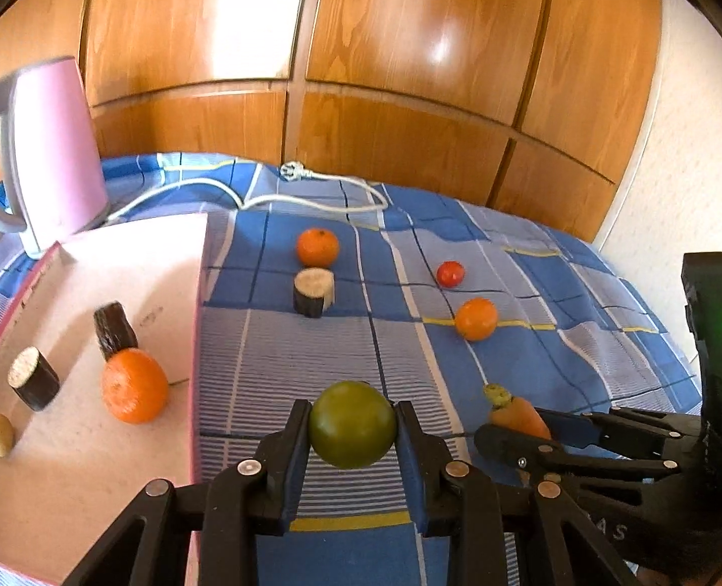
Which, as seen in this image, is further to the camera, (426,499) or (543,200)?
(543,200)

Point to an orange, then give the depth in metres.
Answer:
[135,385], 0.118 metres

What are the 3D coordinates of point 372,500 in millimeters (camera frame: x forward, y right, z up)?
(128, 6, -102)

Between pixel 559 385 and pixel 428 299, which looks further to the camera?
pixel 428 299

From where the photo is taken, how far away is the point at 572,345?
0.263 metres

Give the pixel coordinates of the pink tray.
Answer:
(102,480)

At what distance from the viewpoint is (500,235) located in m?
0.439

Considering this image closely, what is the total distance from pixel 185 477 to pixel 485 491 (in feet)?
0.442

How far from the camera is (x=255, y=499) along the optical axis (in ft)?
0.202

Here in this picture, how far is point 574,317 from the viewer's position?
303 mm

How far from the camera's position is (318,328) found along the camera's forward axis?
222 millimetres

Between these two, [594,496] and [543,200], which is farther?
[543,200]

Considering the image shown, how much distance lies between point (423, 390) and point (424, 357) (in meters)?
0.031

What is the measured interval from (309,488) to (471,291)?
243 mm

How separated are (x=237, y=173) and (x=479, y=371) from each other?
1.342 feet

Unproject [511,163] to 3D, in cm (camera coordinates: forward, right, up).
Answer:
(50.8, 28.6, 25.4)

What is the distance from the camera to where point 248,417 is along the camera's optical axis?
152 mm

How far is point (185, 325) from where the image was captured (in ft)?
0.628

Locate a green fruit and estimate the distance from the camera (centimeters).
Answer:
(352, 425), 9.7 centimeters

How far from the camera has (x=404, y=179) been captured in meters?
0.509
